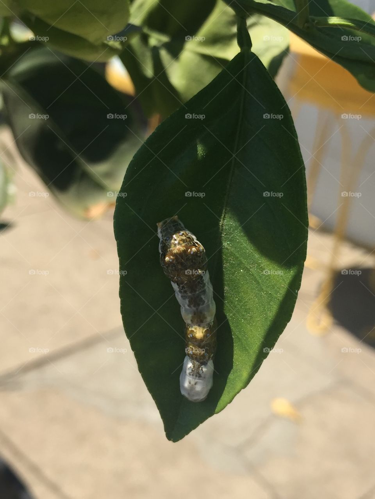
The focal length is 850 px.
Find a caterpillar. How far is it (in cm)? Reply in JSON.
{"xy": [191, 304], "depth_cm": 20.3}
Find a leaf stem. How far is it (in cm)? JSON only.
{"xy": [243, 33], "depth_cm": 19.9}
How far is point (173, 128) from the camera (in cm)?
19.7
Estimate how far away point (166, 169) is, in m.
0.20
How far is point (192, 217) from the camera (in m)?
0.20
